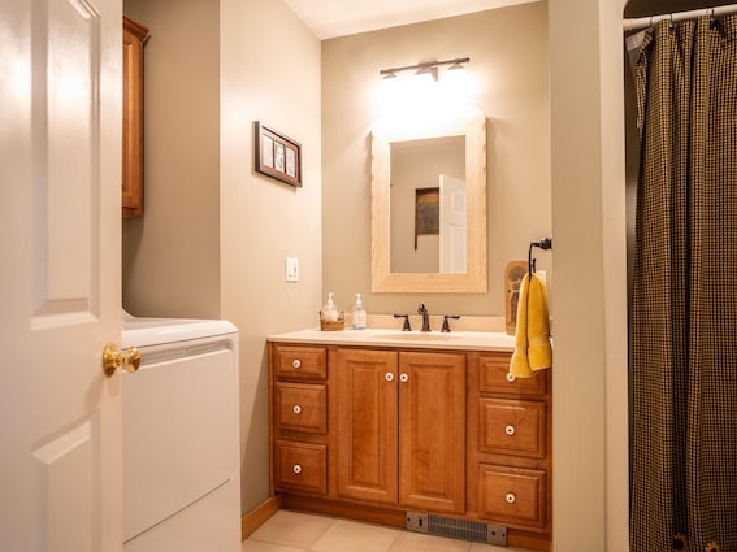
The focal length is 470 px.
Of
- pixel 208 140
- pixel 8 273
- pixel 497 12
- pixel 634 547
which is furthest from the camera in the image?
pixel 497 12

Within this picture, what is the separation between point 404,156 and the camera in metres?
2.76

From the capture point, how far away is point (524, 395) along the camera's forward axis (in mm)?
1970

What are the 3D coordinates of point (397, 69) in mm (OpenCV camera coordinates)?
(169, -1211, 2758)

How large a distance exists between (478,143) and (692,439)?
179 cm

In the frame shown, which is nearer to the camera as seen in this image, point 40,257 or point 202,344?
point 40,257

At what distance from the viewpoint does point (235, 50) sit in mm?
2139

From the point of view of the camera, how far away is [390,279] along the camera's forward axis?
279 cm

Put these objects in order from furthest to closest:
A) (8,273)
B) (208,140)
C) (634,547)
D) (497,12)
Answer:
(497,12) > (208,140) > (634,547) > (8,273)

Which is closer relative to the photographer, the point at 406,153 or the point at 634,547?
the point at 634,547

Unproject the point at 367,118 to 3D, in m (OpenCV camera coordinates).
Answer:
(-0.01, -0.95, 2.86)

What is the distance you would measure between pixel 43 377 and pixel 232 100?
1.69 metres

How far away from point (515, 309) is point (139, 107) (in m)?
2.01

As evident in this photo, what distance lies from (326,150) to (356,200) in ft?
1.25

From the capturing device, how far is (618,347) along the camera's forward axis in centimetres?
145

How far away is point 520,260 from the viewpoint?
8.29 feet

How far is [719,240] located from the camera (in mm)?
1339

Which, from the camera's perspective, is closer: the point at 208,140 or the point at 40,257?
the point at 40,257

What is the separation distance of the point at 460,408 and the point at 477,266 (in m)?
0.87

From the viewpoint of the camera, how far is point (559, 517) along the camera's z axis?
4.91ft

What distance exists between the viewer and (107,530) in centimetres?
90

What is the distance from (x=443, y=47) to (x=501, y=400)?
1.99 m

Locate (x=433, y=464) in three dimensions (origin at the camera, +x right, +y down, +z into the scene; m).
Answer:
(0.29, 0.85, 2.11)
